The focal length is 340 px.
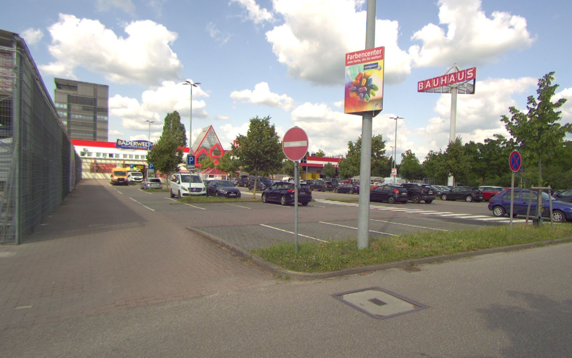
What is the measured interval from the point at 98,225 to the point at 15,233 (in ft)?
8.64

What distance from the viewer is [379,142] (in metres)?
29.9

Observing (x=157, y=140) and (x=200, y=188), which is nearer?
(x=200, y=188)

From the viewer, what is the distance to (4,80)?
8.24m

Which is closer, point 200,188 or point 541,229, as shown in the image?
point 541,229

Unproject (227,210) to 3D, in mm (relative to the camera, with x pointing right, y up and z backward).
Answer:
(-2730, -1416, -15611)

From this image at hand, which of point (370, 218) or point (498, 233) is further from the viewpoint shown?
point (370, 218)

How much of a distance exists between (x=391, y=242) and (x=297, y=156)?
2.93 meters

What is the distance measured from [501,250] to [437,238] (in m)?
1.34

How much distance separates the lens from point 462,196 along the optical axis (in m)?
32.6

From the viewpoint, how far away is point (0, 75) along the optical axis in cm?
818

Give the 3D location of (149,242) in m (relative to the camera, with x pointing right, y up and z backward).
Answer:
(-3.12, -1.39, -7.66)

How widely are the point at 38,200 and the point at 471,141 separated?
141 ft

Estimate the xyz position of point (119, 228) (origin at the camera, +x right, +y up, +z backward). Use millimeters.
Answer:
(-4705, -1339, -9447)

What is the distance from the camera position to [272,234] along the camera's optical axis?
29.7ft

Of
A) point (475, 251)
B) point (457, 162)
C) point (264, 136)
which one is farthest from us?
point (457, 162)

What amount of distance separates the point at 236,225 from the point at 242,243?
3.11 metres

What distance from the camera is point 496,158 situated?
37.6 meters

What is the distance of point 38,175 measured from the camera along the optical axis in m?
10.8

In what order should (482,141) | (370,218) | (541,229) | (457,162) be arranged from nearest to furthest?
(541,229), (370,218), (457,162), (482,141)

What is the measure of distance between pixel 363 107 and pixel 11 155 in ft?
25.3

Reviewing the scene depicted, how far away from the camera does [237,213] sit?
14.4m

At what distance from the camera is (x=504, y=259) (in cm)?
672
